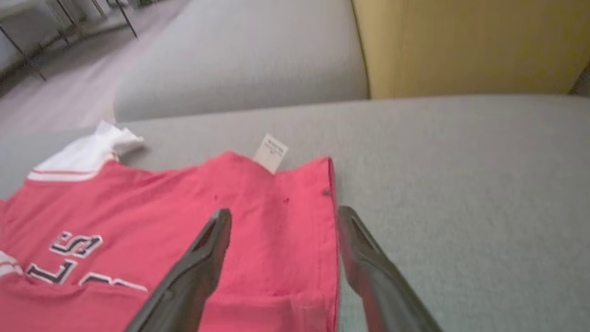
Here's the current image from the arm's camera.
Which object lies further away from the lens, the spot at pixel [145, 21] or the spot at pixel [66, 191]?
=> the spot at pixel [145, 21]
how far between the spot at pixel [66, 191] and the spot at pixel [185, 34]
(Unit: mm) A rough figure will do.
=> 520 millimeters
Quick one: depth of the spot at pixel [518, 157], in mm? A rough figure will do.
=> 247 millimeters
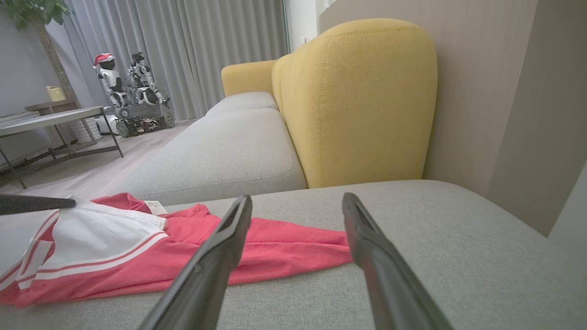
Which object lies further away from the lens, the spot at pixel [113, 204] or the spot at pixel [188, 41]?
=> the spot at pixel [188, 41]
how far between the spot at pixel [113, 204] and the spot at pixel [103, 307]
(Unit: mm) A rough figure will do.
=> 156 millimeters
Quick one: depth of the spot at pixel [481, 256], in mm? A rough figure will do.
=> 264 millimeters
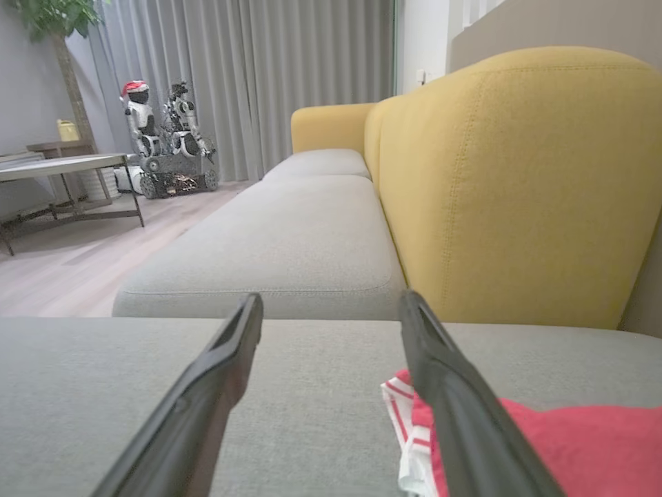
Which object lies further away from the lens, the spot at pixel [610, 386] or the spot at pixel [452, 85]?
=> the spot at pixel [452, 85]
how far between the spot at pixel [447, 354] and the spot at pixel [452, 85]
(Unit: mm) A rough figure will do.
=> 531 millimeters
Quick one: depth of the spot at pixel [225, 36], in mm? A rough figure will do.
=> 3376 millimeters
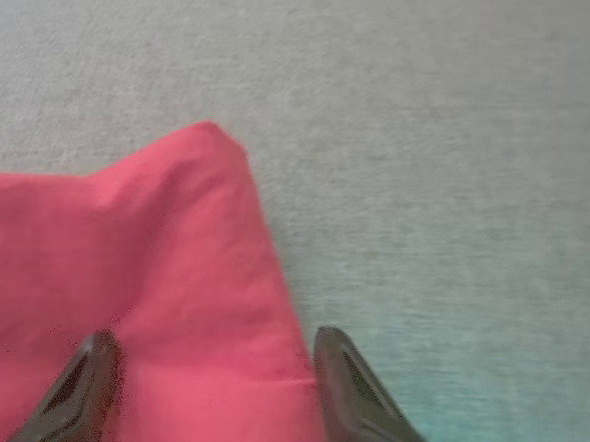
Which object lies further away from the lens, the spot at pixel [321, 400] or the spot at pixel [255, 106]?
=> the spot at pixel [255, 106]
how far between the spot at pixel [274, 12] and the spot at pixel [360, 251]
(Unit: mm) A rough figure will do.
=> 131 millimeters
Quick one: depth of the spot at pixel [274, 12], in mm? A rough figure will do.
=> 220 millimeters
